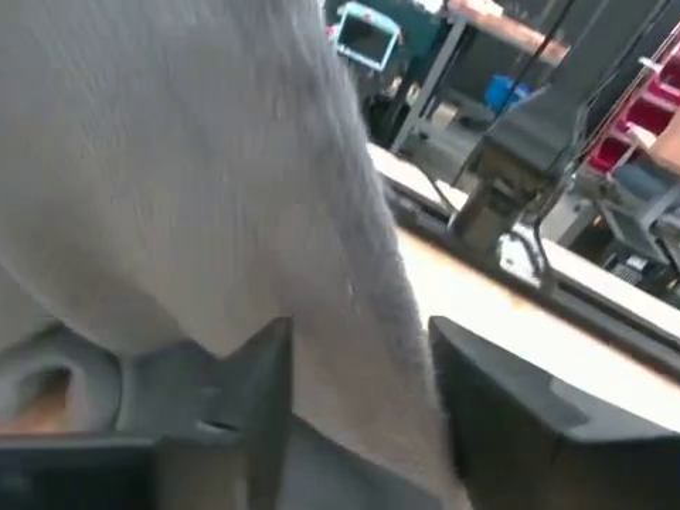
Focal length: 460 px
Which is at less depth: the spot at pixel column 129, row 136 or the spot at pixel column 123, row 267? The spot at pixel column 129, row 136 is nearer the lens.
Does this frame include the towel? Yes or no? yes
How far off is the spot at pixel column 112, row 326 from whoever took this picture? Somewhere near 17.0 centimeters.
